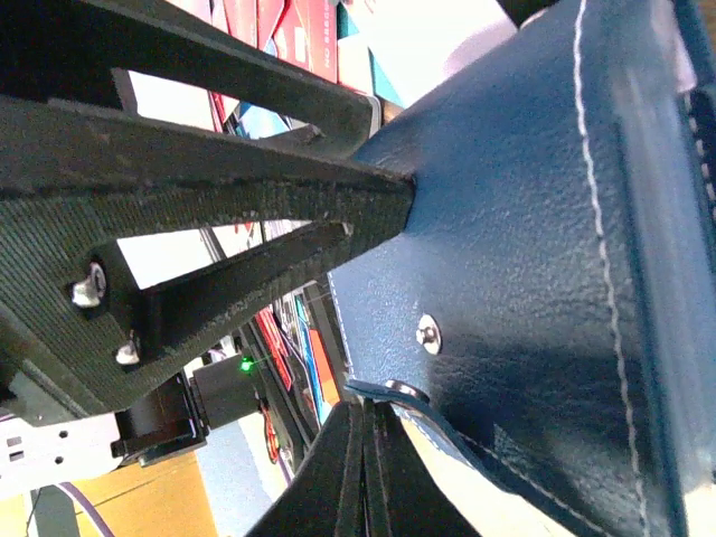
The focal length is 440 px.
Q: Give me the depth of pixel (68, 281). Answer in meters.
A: 0.062
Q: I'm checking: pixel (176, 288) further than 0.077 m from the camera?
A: Yes.
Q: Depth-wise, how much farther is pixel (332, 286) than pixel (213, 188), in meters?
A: 0.079
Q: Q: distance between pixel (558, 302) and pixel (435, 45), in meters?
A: 0.067
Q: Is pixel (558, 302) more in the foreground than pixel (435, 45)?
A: Yes.
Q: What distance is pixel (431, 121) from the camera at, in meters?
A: 0.081
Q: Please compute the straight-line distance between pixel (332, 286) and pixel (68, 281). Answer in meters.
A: 0.089
